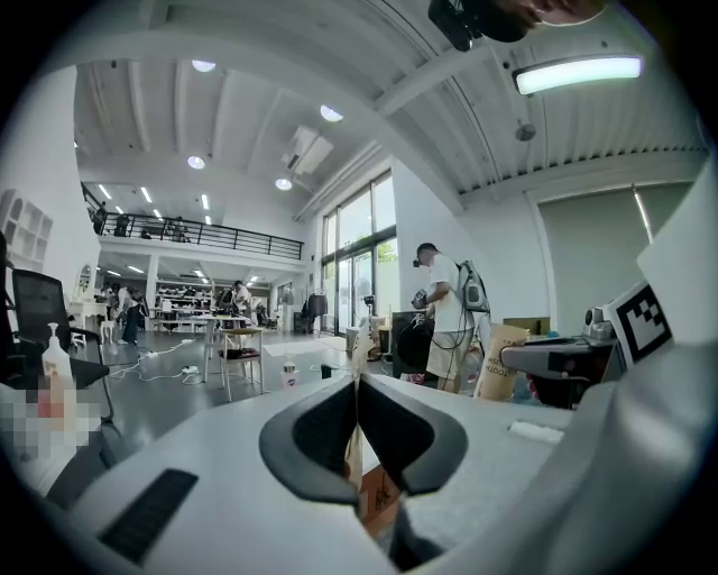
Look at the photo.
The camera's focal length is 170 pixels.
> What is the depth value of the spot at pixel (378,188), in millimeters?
4048
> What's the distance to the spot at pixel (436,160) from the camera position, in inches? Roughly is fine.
63
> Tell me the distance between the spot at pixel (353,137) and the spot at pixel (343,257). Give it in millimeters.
3362
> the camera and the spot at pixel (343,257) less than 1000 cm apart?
yes
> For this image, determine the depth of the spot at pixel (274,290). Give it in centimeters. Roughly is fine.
642
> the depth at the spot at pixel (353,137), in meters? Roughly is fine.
3.63
